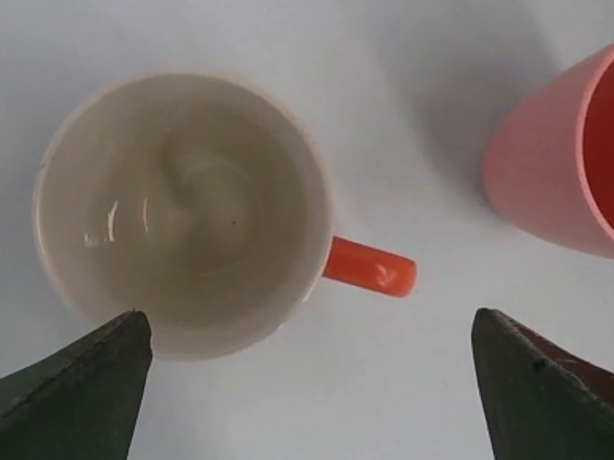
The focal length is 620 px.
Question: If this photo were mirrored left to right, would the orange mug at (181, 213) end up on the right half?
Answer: Yes.

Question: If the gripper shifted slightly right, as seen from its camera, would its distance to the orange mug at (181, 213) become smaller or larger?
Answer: Larger.

